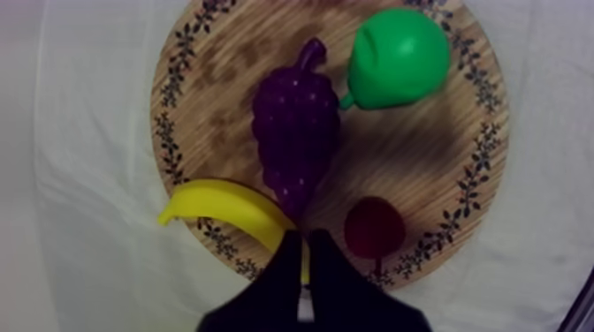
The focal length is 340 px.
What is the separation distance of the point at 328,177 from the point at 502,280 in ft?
0.673

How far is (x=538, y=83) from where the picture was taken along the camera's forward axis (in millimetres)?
232

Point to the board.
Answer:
[222, 87]

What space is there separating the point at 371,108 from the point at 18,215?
0.519m

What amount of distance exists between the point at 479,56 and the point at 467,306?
0.790 ft

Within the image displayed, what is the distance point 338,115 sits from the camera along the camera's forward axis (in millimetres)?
255

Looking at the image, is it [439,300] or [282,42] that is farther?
[439,300]

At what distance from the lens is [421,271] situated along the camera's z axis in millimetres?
287

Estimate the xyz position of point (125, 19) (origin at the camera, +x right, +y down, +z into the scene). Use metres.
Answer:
(-0.185, -0.161, 0.310)

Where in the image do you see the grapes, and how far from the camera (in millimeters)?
[296, 132], 241 millimeters

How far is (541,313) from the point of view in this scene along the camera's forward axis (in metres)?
0.277

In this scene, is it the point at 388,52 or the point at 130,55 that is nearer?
the point at 388,52

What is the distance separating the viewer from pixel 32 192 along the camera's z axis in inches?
16.21

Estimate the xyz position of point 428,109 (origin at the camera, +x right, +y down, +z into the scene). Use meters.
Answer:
(0.107, -0.049, 0.263)

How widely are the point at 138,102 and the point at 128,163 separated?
7.1 centimetres

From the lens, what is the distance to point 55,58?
1.134ft

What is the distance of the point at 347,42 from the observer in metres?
0.267

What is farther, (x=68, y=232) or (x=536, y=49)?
(x=68, y=232)

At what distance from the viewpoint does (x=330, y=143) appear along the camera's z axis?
256 millimetres
